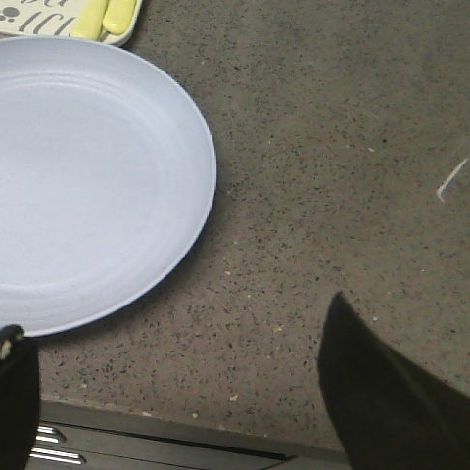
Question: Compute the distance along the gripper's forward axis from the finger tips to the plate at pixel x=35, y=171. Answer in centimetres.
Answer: Roughly 21.8 cm

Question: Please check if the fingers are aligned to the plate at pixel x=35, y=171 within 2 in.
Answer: No

